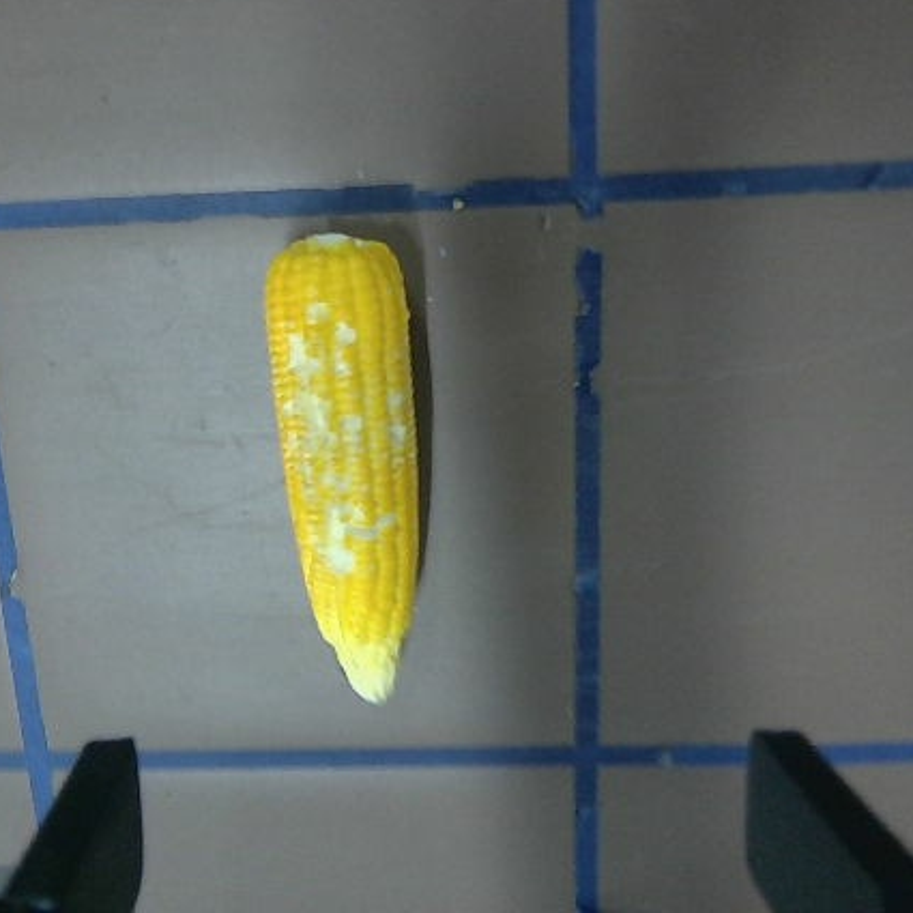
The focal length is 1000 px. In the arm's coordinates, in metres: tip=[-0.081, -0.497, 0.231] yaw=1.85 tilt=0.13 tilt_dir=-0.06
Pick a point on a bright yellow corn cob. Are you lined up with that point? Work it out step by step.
Bright yellow corn cob: at (336, 288)
Going straight down, the gripper lands at: (421, 422)
Offset right in the picture ≈ -0.028 m
Offset up in the picture ≈ 0.052 m
Picture right, in the arm's axes = (cos(yaw), sin(yaw)) = (cos(1.85), sin(1.85)) = (-0.276, 0.961)
Picture up, in the arm's axes = (-sin(yaw), cos(yaw)) = (-0.961, -0.276)
Move = offset right * picture right + offset up * picture up = -0.028 * (-0.276, 0.961) + 0.052 * (-0.961, -0.276) = (-0.042, -0.041) m
Goal = tip + move = (-0.081, -0.497) + (-0.042, -0.041) = (-0.123, -0.538) m
Distance to move = sqrt((-0.042)^2 + (-0.041)^2) = 0.059 m
Lined up (within 0.02 m)? 0.059 >= 0.02, so no
